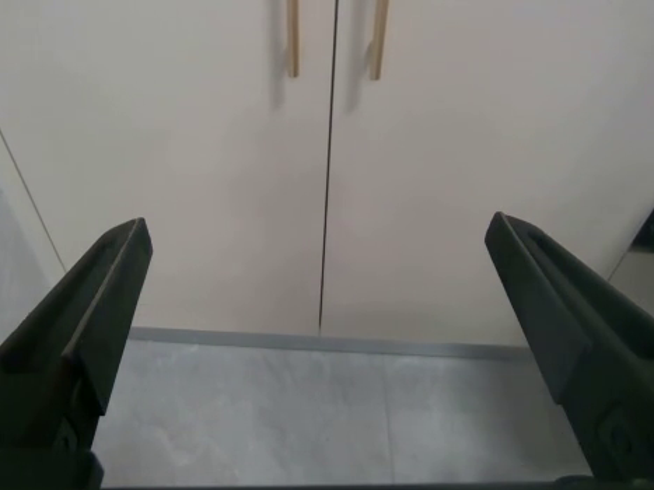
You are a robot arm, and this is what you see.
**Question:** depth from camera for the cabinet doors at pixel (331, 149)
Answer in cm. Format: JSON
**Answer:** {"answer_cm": 54}

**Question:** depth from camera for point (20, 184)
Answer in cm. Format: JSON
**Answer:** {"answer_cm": 57}

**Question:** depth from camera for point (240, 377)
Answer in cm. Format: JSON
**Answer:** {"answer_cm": 81}

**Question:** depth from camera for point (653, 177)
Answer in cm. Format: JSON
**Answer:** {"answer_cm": 56}

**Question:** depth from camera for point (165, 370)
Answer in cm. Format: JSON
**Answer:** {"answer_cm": 81}

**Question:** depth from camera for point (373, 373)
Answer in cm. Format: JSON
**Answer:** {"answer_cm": 84}

